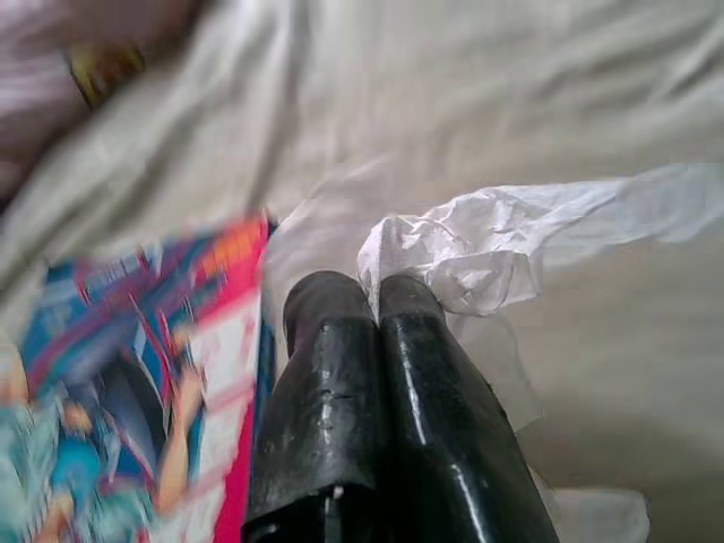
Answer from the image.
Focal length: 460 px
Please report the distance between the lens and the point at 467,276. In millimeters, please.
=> Maybe 101mm.
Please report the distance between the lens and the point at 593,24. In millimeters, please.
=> Maybe 285mm.
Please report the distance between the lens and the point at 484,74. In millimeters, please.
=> Maybe 289mm.
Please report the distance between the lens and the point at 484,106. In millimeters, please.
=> Maybe 274mm.
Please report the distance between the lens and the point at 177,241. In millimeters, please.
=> Maybe 273mm.
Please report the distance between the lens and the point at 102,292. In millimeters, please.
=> Maybe 268mm.
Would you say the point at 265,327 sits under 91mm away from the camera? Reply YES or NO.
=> NO.
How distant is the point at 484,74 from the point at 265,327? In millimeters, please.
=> 209mm
